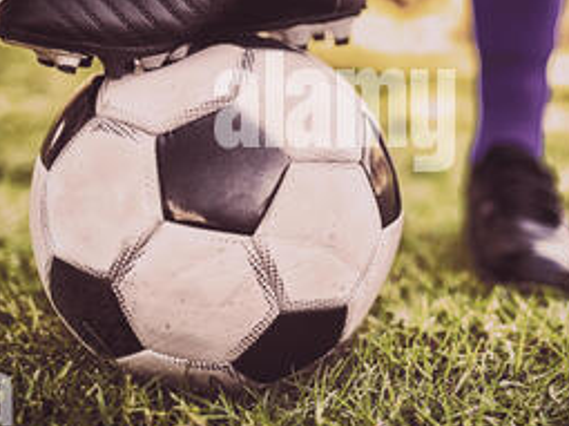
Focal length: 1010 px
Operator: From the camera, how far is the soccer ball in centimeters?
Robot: 59.4 cm
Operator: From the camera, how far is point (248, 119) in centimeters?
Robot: 61.1 cm
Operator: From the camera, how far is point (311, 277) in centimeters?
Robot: 61.2 cm
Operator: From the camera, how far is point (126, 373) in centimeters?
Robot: 63.4 cm
